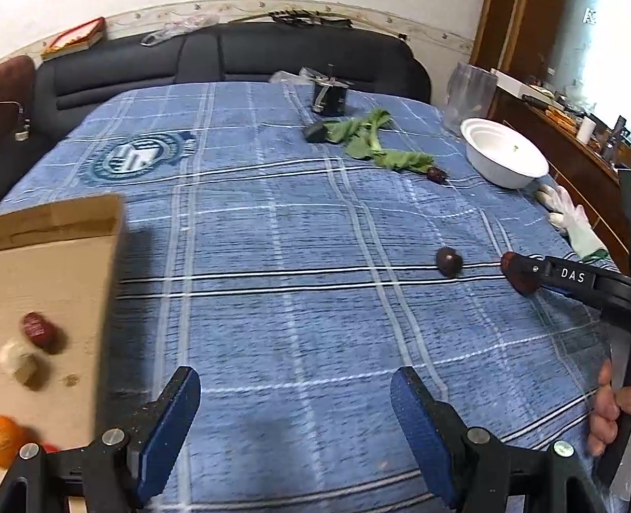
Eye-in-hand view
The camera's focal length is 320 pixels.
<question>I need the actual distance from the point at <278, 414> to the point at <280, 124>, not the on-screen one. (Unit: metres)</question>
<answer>About 0.394 metres</answer>
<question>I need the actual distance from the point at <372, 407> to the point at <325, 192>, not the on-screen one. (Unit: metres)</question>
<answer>About 0.210 metres</answer>
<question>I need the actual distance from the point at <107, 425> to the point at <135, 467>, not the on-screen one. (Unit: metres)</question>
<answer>About 0.109 metres</answer>
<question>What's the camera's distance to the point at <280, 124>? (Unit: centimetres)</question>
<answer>About 43.5 centimetres</answer>
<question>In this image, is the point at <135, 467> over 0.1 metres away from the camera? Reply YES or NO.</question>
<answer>NO</answer>
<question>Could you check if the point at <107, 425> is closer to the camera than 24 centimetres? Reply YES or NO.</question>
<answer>YES</answer>
